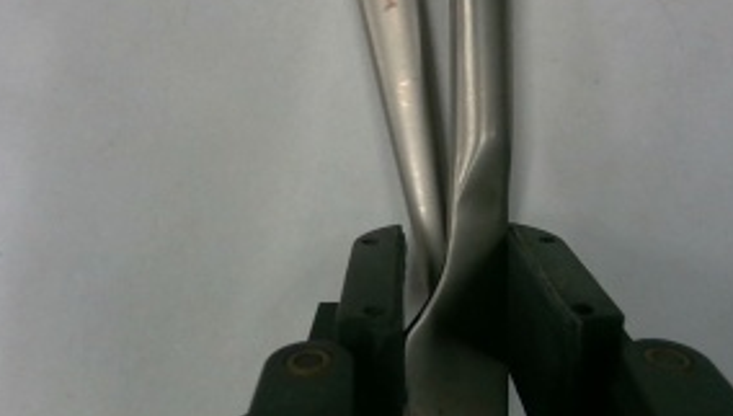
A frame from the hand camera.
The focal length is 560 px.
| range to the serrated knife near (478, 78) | 95 millimetres |
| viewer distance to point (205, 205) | 125 millimetres |
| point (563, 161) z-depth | 111 millimetres |
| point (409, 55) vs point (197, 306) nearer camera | Point (409, 55) |
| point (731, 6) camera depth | 103 millimetres |
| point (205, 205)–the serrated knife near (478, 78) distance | 65 millimetres |
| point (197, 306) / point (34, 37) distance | 68 millimetres |
